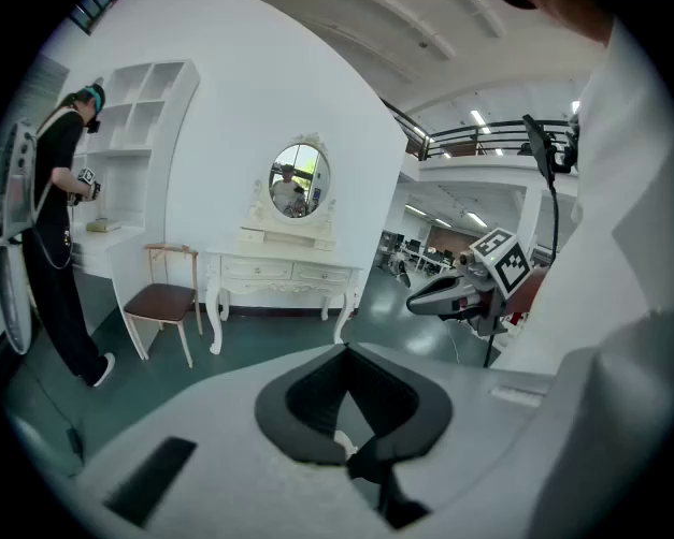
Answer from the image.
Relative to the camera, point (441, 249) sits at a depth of 6.0 m.
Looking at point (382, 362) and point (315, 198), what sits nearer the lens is point (382, 362).
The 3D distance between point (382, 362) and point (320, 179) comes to 1.4 m.
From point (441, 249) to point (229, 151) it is 7.2 m.
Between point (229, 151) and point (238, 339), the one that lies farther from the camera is point (238, 339).
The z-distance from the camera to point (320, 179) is 1.2 m.
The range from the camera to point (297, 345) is 1.3 m.
